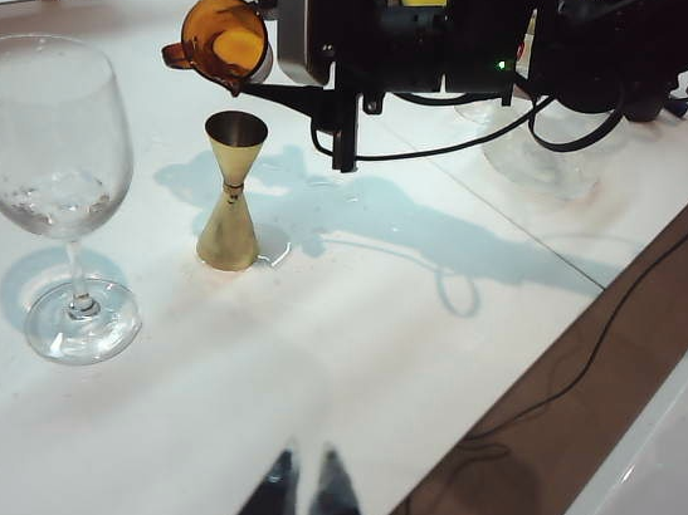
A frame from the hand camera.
How much farther than the surface at [404, 254] is the surface at [515, 150] from the camera? (in meters) Answer: 0.115
Under 0.2 m from the camera, the surface at [232, 308]? Return a boolean. Answer: false
Between the surface at [310, 413] and the surface at [488, 116], which is nearer the lens? Answer: surface at [310, 413]
So how far away from us is the surface at [654, 363] in this picture? (in meters) Answer: 1.483
